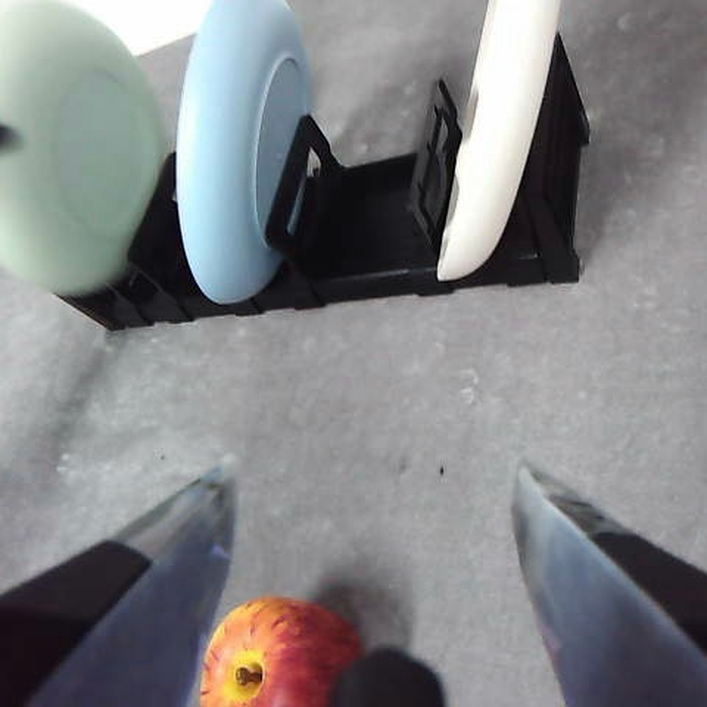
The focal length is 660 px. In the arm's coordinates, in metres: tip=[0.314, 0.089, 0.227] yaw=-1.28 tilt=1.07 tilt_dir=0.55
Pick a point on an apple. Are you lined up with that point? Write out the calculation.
Apple: pixel (273, 657)
Spot straight below the gripper: (581, 680)
Error right in the image ≈ -0.120 m
Error up in the image ≈ 0.008 m
Image right, in the arm's axes = (cos(yaw), sin(yaw)) = (cos(-1.28), sin(-1.28)) = (0.287, -0.958)
Image up, in the arm's axes = (-sin(yaw), cos(yaw)) = (0.958, 0.287)
Move = error right · image right + error up · image up = -0.120 · (0.287, -0.958) + 0.008 · (0.958, 0.287) = (-0.027, 0.117) m
Target = tip + move = (0.314, 0.089) + (-0.027, 0.117) = (0.287, 0.206) m
Length of the move = √((-0.027)² + 0.117²) = 0.120 m
Lined up (within 0.02 m)? 0.120 ≥ 0.02, so no
